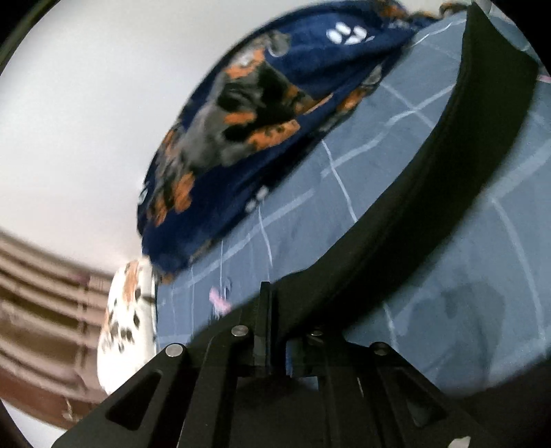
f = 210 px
Prompt: How do pixel (x=450, y=218) and pixel (x=155, y=129) compare, which is closer to the camera? Reply in plain English.
Response: Pretty sure it's pixel (x=450, y=218).

Prompt: Kindly provide the distance between pixel (x=312, y=119) and pixel (x=420, y=304). I need it in metres. Reply in plain English.
Response: I'd say 0.229 metres.

Prompt: Estimate depth: pixel (x=345, y=71). I need it in metres. Reply in plain English.
Response: Estimated at 0.194 metres.

Prompt: Can you tell how much farther the camera is from pixel (x=312, y=119) than from pixel (x=420, y=304) (metres)? Reply in plain English.
Response: Around 0.101 metres deeper.

Prompt: Range to pixel (x=278, y=311) (metres)? Reply in plain English.
Response: Pixel (x=278, y=311) sits about 0.097 metres away.

Prompt: Let me know the depth of pixel (x=388, y=124). I need it in metres. Reply in plain English.
Response: About 0.187 metres from the camera.

